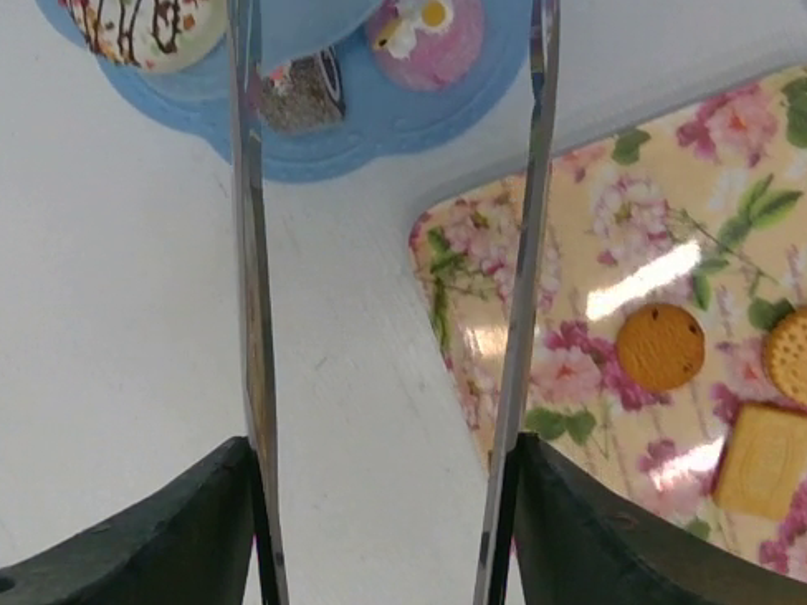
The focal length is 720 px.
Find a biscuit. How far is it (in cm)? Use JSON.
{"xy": [658, 336], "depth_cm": 34.8}
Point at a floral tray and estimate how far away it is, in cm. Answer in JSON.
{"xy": [721, 209], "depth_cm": 33.6}
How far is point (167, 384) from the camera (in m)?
0.419
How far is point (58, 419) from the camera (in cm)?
43.9
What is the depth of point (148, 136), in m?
0.387
